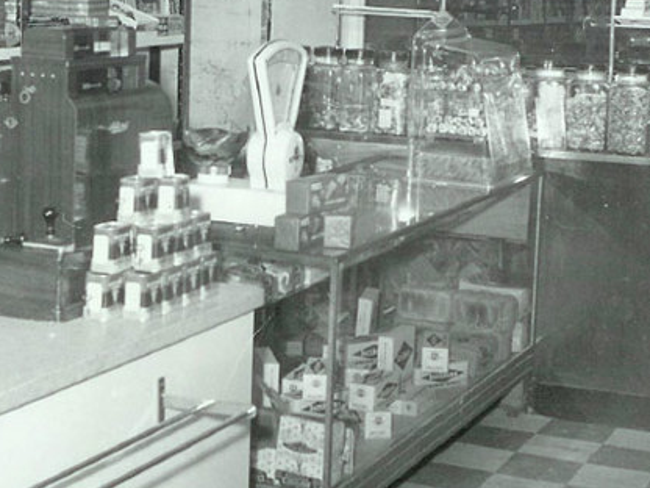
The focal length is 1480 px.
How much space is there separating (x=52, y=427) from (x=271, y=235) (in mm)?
1222

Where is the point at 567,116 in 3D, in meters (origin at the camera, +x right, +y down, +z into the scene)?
(0.91, -0.48, 5.49)

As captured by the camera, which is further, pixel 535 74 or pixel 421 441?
pixel 535 74

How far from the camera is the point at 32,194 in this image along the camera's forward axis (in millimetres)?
3277

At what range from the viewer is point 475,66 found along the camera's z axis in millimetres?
5264

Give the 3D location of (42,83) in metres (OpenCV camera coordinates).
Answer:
(-0.62, -0.35, 3.24)

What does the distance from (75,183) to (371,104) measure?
2.56 meters

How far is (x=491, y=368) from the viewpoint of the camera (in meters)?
5.18

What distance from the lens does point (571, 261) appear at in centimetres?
552

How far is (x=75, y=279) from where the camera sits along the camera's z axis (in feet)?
10.4

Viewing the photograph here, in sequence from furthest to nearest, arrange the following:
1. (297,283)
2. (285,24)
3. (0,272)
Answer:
(285,24), (297,283), (0,272)

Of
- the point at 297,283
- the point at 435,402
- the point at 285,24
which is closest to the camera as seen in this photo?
the point at 297,283

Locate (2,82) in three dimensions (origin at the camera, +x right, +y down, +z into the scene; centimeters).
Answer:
(-123, -62, 565)

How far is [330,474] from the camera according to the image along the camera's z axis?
398cm

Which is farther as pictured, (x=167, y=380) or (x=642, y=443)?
(x=642, y=443)

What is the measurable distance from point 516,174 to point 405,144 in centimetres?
49

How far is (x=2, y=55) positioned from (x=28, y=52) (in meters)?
2.19

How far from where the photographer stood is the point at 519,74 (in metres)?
5.44

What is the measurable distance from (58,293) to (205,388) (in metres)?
0.45

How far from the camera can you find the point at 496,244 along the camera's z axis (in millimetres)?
5439

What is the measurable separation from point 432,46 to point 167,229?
2.11m

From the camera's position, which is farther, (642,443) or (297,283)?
(642,443)

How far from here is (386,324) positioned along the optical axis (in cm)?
501
